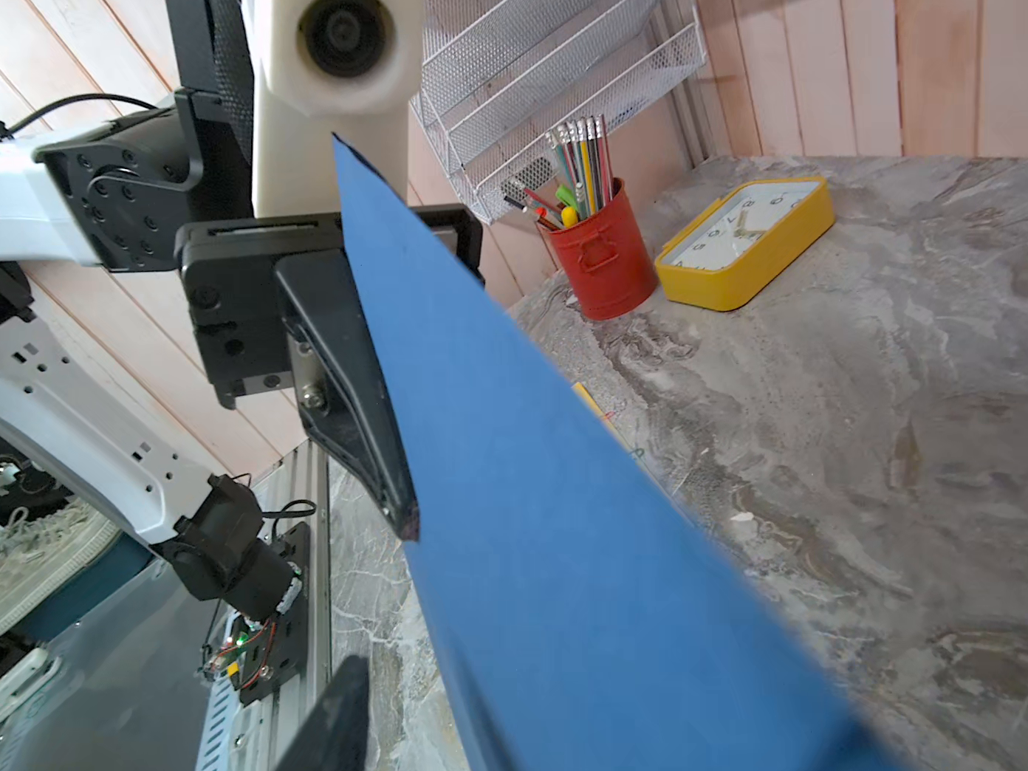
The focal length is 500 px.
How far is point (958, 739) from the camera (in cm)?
20.9
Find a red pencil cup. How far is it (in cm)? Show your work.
Pixel: (604, 260)
Opposite edges: (587, 218), (634, 308)
Size in pixels = sqrt((634 - 587)**2 + (308 - 218)**2) = 102 px
Physical size ~ 11.2 cm
Distance from the camera = focal length * physical size / size in pixels = 500 * 11.2 / 102 = 54.9 cm
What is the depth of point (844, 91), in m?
0.52
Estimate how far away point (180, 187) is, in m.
0.22
